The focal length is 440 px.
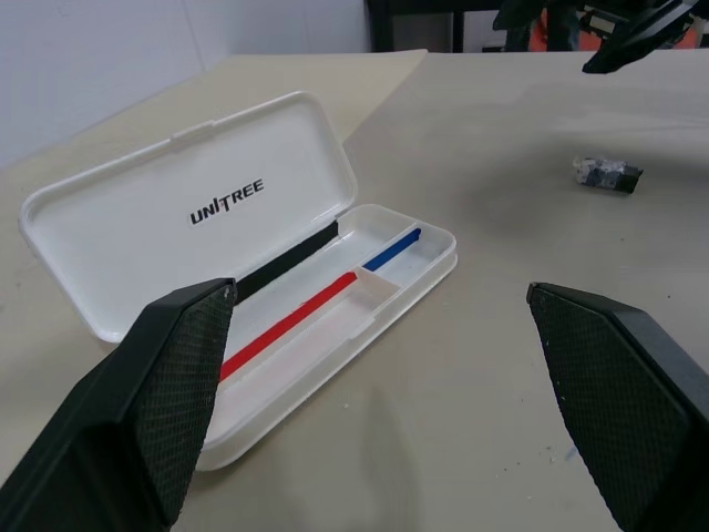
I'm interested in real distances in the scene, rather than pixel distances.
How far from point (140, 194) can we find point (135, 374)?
0.608 ft

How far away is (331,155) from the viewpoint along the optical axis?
31.0 centimetres

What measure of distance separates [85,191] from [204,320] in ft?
0.528

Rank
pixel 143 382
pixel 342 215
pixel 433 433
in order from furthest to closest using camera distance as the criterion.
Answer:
pixel 342 215, pixel 433 433, pixel 143 382

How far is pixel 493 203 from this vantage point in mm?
340

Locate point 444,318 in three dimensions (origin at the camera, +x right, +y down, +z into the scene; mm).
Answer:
(52, 29, 253)

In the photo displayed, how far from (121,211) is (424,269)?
0.544ft

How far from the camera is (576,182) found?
350 mm

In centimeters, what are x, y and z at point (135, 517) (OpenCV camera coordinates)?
(-3.2, 3.6, 6.2)

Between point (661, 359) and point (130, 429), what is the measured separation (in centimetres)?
7.7

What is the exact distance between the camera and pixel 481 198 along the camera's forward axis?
34.7 centimetres

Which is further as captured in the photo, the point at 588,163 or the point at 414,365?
the point at 588,163

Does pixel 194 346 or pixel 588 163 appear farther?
pixel 588 163

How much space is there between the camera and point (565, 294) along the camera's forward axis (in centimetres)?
8.9

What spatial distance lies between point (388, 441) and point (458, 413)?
36 mm

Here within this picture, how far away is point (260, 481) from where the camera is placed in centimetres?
19.4

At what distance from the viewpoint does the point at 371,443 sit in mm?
202

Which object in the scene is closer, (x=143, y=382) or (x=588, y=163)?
(x=143, y=382)

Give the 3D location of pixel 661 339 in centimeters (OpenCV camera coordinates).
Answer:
(4.9, 1.1, 6.9)

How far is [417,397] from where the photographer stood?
0.218 meters

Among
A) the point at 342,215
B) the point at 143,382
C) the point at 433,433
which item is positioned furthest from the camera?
the point at 342,215

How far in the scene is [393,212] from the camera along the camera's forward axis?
1.023 feet
